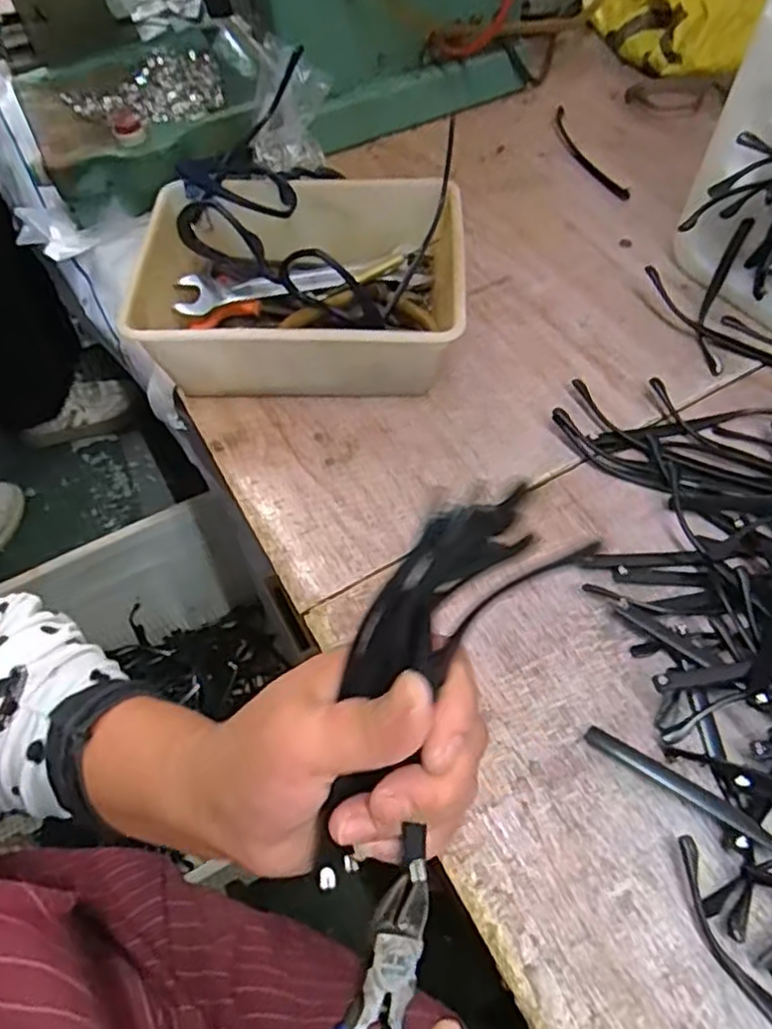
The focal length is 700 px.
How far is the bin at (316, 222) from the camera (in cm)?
46.8
